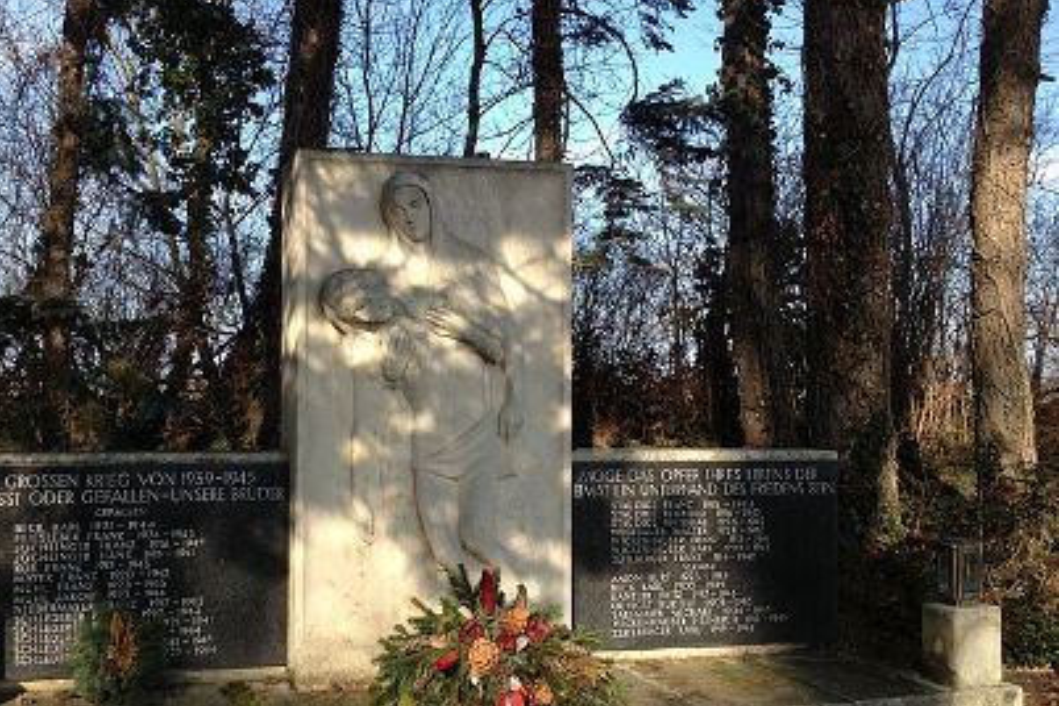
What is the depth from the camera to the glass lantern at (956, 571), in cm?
693.8
